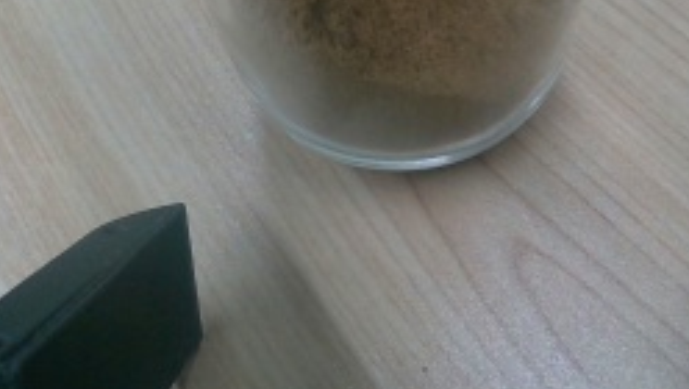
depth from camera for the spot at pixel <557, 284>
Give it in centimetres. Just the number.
10.9

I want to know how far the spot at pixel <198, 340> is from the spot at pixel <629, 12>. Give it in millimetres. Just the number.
118

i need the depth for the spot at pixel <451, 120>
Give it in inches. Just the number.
4.2

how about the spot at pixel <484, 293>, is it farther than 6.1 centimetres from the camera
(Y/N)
Y

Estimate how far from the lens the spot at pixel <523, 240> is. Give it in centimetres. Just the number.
11.4

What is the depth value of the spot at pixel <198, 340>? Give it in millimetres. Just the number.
113

